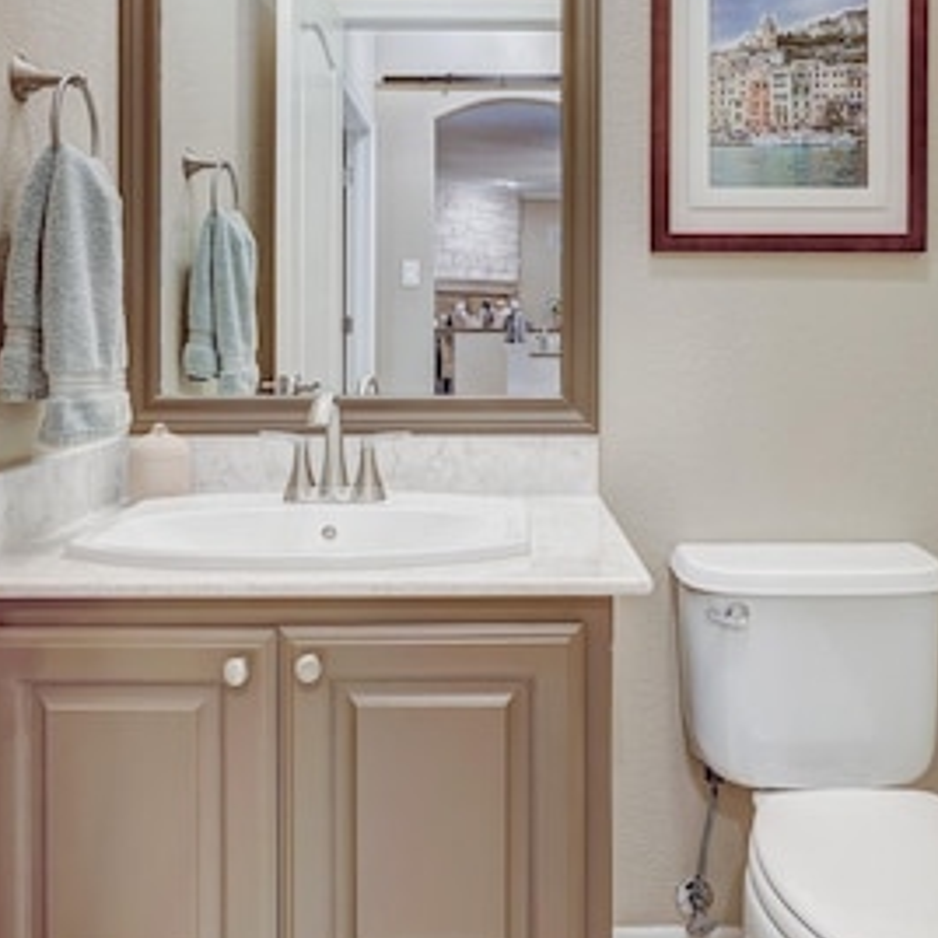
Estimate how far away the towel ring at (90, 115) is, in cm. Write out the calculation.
Edge pixels: (87, 79), (87, 151)
Actual span ≈ 10.2 cm
Apparent span = 151 − 79 = 72 px
Focal length ≈ 1050 px
Distance from the camera = focal length × actual span / apparent span = 1050 × 10.2 / 72 = 148.8 cm
